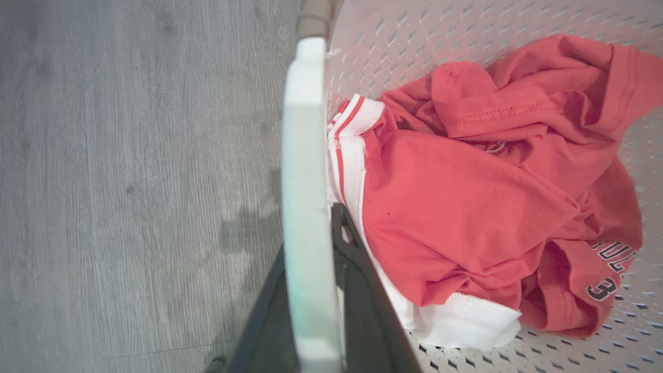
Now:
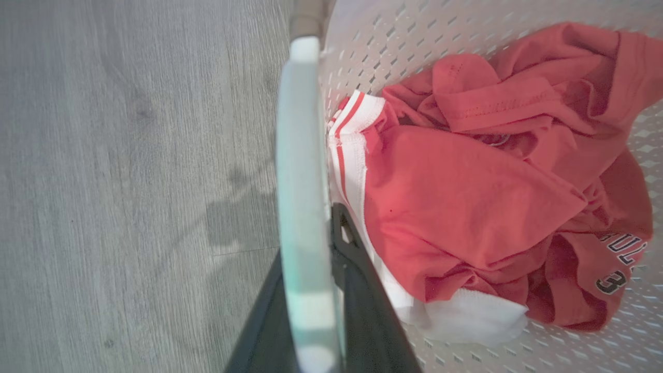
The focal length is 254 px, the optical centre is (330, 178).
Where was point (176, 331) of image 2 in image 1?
[183, 180]
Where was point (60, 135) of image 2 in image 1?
[105, 42]
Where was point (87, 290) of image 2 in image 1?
[116, 150]
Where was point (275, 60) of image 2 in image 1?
out of view
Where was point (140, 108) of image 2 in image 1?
[166, 24]
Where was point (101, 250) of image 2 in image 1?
[130, 121]
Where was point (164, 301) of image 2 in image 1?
[175, 157]
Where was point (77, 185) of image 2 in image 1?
[116, 75]
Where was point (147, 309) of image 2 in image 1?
[162, 163]
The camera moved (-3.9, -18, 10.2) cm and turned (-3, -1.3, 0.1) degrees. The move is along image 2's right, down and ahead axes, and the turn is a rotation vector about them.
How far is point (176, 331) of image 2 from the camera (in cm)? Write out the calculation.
Match in image 1: (183, 180)
Lens distortion: small
Corrected for the turn = (183, 180) rotated by (3, 1.3, -0.1) degrees = (190, 167)
Parallax in y = 167 − 331 = -164 px
Pixels from centre = 167 − 178 = -11 px
Depth = (focal length × move down − pixels from centre × move ahead) / parallax = (254 × (-18) − (-11) × 10.2) / (-164) = (-4572 − (-112.2)) / (-164) = -4459.8 / (-164) = 27.2 cm
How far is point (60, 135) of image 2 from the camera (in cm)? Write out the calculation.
Match in image 1: (105, 42)
Lens distortion: too large to triangulate
Depth by eye ≈ 26.3 cm
